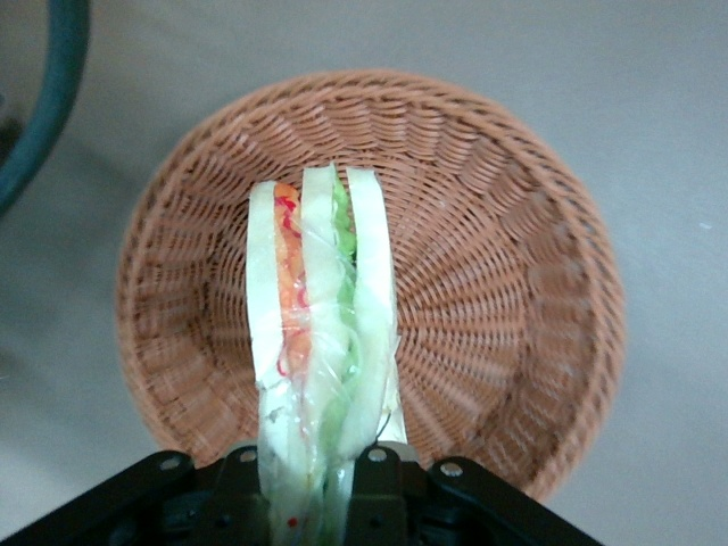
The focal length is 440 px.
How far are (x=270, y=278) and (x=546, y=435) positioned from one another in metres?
0.21

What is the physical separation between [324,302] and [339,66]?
20.7 centimetres

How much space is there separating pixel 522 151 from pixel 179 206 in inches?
7.61

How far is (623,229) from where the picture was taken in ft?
0.92

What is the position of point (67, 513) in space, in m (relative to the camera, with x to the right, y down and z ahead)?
(-0.064, 0.050, 0.095)

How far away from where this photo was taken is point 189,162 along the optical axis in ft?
0.80

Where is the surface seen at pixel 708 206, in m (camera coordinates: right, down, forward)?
(0.211, -0.045, 0.272)

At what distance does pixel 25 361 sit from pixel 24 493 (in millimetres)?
119

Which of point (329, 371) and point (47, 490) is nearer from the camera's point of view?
point (329, 371)

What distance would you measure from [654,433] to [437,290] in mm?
186

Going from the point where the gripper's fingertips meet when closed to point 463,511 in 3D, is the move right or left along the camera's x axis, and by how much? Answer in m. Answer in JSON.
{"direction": "right", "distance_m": 0.034}

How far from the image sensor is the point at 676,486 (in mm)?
309

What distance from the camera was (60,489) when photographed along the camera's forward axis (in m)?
0.36

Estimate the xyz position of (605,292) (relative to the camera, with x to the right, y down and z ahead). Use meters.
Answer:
(0.126, 0.007, 0.233)

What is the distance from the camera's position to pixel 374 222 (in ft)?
0.46

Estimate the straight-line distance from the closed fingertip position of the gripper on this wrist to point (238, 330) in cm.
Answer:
16.0

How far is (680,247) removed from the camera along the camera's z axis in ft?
0.91

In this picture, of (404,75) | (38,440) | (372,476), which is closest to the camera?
(372,476)

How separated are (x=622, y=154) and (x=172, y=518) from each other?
29.6 centimetres

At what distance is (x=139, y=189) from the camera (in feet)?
1.01

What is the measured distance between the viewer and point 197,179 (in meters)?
0.25

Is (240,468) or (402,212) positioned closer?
(240,468)

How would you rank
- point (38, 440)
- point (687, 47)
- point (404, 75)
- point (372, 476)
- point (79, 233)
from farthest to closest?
point (38, 440), point (79, 233), point (687, 47), point (404, 75), point (372, 476)

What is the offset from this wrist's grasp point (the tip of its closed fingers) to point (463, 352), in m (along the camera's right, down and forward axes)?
(0.075, -0.005, 0.122)

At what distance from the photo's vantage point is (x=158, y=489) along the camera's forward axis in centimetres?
10.1

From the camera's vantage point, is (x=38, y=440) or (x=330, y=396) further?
(x=38, y=440)

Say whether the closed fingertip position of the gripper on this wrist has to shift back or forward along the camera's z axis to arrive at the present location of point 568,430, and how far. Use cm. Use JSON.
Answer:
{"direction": "forward", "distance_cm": 8.5}
